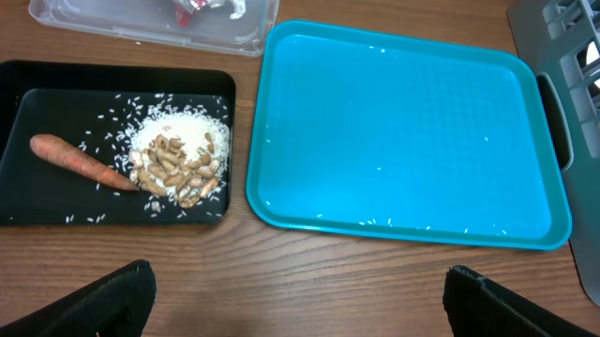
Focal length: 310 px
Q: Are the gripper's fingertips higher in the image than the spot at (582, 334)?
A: Yes.
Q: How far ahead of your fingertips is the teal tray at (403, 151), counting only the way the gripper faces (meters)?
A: Close to 0.303 m.
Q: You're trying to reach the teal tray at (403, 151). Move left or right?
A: I'm going with right.
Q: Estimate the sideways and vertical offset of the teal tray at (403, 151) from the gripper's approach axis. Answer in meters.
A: The sideways and vertical offset from the gripper's axis to the teal tray at (403, 151) is 0.136 m to the right and 0.083 m down.
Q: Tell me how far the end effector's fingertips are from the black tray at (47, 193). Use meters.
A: 0.361 m from the fingertips.
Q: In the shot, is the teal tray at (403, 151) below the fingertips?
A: No.
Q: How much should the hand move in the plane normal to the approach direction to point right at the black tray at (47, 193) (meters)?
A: The gripper should go 0.276 m to the left and 0.096 m down.
